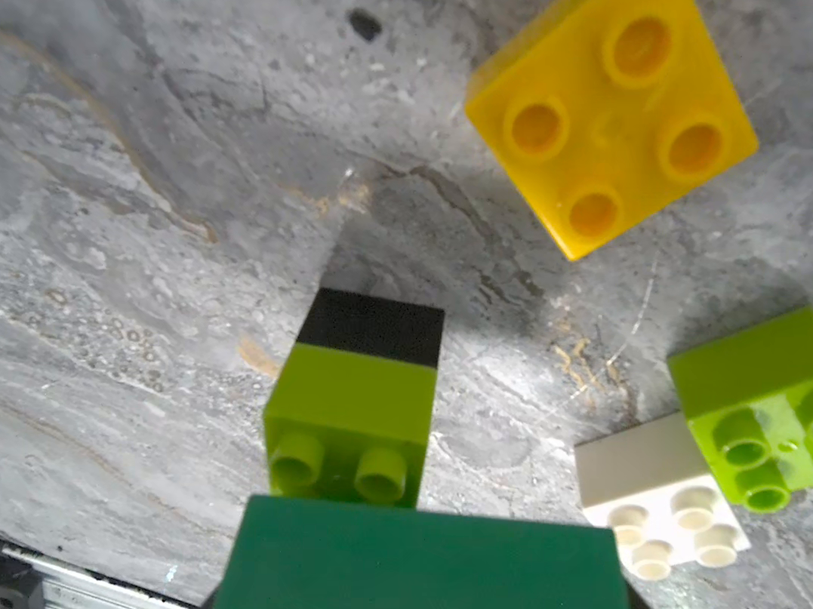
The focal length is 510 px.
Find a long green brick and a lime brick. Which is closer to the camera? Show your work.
Long green brick: at (349, 588), depth ~ 7.2 cm
Lime brick: at (772, 387), depth ~ 10.4 cm
Comparison: 7.2 < 10.4
Closer: long green brick
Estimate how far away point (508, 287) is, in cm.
11.7
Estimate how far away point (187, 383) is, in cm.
14.6
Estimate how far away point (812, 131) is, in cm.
9.1
